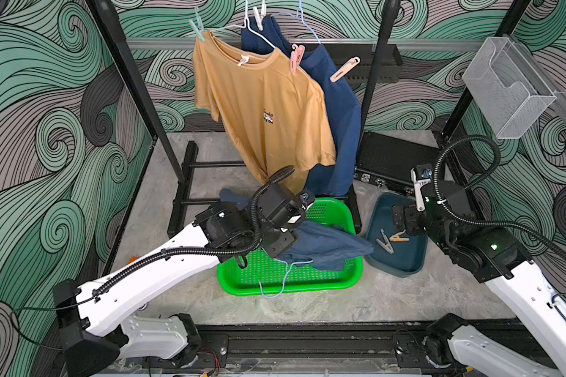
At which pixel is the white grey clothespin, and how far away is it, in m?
(386, 243), 0.919 m
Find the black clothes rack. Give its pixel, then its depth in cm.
(181, 201), 98.8 cm
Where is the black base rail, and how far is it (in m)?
(263, 348), 0.762 m
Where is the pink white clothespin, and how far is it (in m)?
(346, 68), 0.583 m
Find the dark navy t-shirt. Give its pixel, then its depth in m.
(317, 61), 0.640 m
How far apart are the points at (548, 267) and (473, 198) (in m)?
0.335
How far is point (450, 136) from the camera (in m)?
1.259
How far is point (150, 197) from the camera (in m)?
1.046
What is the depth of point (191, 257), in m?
0.434
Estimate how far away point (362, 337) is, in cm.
77.9
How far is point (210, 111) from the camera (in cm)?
93.8
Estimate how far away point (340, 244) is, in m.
0.830
